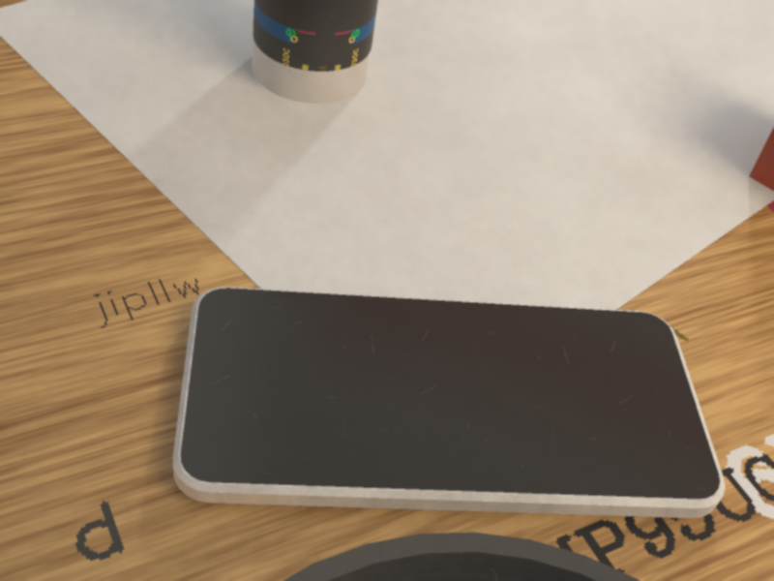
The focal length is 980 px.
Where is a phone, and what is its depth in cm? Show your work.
Pixel: (439, 407)
Endpoints: (181, 393), (700, 410)
Size in the image = sqrt((700 - 181)^2 + (410 - 393)^2) = 519 px
Real size: about 15.3 cm
Depth = focal length * real size / size in the image = 980 * 15.3 / 519 = 28.9 cm
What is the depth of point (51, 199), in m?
0.33
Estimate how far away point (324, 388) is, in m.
0.28
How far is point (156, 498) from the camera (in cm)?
25.9
